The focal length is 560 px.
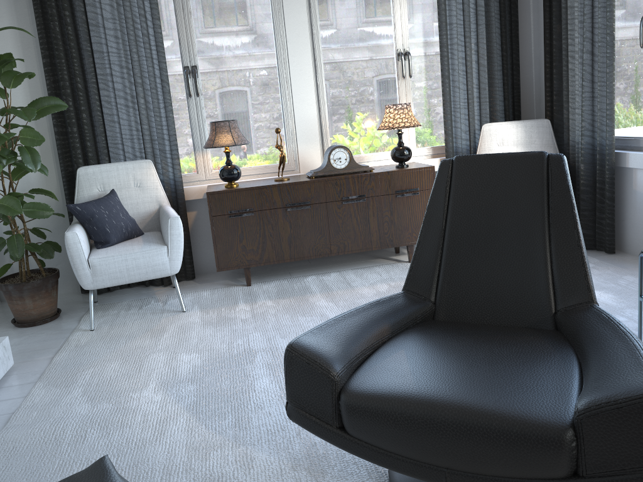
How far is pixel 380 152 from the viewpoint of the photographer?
153 inches

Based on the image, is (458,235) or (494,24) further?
(494,24)

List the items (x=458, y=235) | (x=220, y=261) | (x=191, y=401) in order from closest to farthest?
(x=458, y=235) → (x=191, y=401) → (x=220, y=261)

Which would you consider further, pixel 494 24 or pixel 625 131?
pixel 494 24

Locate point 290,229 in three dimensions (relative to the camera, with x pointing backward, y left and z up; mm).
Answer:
(-3348, 187, -64)

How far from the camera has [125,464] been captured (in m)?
1.69

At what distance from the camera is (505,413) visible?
1.13m

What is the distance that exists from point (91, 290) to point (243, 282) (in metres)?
0.92

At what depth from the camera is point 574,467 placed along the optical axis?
1.07 meters

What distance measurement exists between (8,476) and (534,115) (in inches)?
147

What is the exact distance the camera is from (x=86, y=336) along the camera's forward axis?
9.25 ft

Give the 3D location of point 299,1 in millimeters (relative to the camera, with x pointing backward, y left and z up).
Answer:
(-3613, 141, 1411)

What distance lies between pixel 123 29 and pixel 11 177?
3.52ft

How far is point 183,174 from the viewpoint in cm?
366

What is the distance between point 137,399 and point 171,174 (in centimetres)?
176

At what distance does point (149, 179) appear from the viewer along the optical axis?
337 cm

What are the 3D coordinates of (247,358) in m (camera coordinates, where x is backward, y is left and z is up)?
(-2.34, 0.31, -0.59)

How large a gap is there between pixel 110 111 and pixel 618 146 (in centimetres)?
309

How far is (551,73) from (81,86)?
2976 mm

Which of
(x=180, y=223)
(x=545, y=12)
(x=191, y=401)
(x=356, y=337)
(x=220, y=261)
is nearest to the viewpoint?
(x=356, y=337)

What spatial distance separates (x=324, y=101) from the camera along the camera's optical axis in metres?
3.74

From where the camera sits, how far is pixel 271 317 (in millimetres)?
2804

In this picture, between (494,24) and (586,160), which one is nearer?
(586,160)
